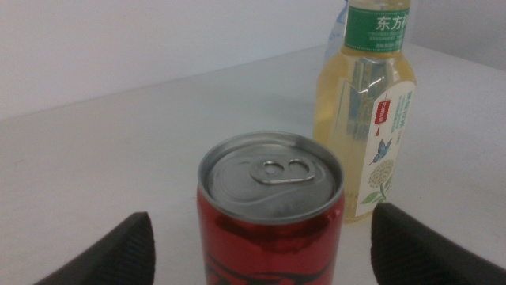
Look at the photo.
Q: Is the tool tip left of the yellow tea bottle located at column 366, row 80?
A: yes
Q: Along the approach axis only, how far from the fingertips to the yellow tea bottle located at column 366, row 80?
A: Looks like 14.8 cm.
